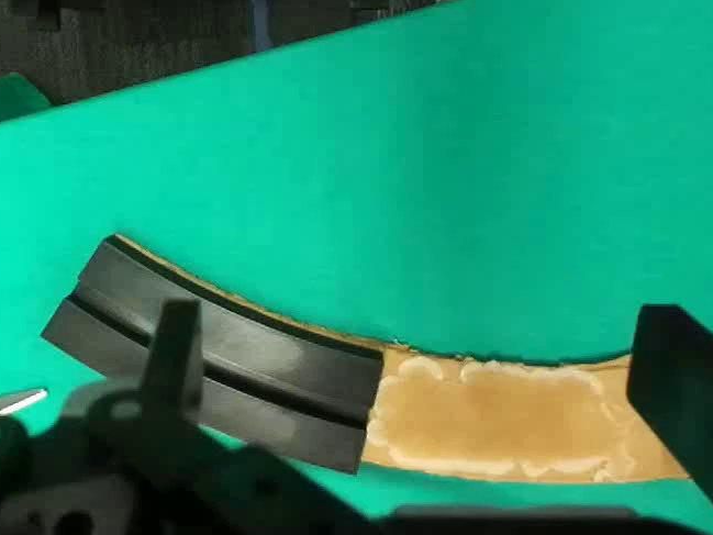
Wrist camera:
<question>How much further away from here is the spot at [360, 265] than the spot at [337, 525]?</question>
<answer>33.5cm</answer>
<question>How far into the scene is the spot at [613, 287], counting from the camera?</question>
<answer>42.9cm</answer>
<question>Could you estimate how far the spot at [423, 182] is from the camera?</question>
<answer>41.0cm</answer>
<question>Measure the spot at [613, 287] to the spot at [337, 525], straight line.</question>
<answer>36.7cm</answer>
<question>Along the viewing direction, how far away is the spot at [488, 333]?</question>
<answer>43.8cm</answer>
